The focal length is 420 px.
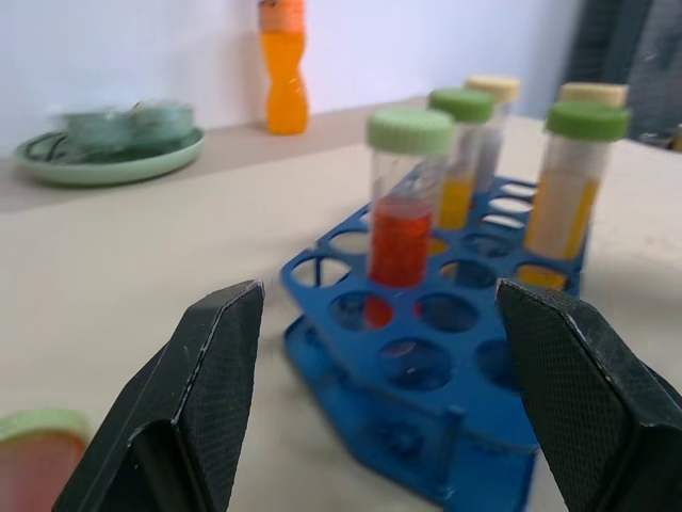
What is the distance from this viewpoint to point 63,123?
44.2 centimetres

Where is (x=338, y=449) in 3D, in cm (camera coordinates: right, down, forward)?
(-0.1, 7.9, 16.9)

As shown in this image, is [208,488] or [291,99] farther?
[291,99]

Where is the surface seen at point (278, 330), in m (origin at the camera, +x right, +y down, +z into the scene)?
(-0.034, 0.040, 0.229)

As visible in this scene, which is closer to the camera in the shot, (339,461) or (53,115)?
(339,461)

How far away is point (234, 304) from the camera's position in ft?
0.269

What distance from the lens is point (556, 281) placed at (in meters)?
0.212

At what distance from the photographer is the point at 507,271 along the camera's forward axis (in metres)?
0.207

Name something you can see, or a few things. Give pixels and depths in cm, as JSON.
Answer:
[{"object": "orange bottle", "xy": [282, 66], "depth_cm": 57.2}]

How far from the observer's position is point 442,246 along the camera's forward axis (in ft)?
0.760

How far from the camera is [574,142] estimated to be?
0.637ft

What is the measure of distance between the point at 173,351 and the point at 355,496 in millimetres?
116

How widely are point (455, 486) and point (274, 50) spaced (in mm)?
557

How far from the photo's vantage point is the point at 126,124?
433 mm

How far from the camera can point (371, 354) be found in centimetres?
15.2

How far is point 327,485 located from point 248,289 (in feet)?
0.337

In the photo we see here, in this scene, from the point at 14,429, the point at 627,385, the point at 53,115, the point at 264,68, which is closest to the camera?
the point at 627,385

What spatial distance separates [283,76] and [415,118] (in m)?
0.474
